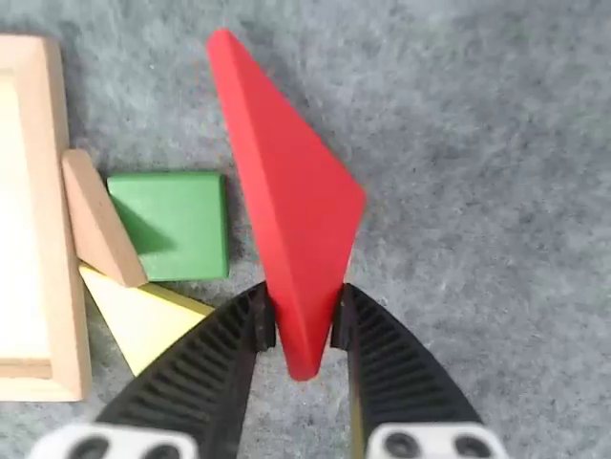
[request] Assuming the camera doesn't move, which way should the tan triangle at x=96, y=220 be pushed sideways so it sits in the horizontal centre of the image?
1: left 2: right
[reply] 2: right
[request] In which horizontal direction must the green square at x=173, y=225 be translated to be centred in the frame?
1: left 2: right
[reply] 2: right
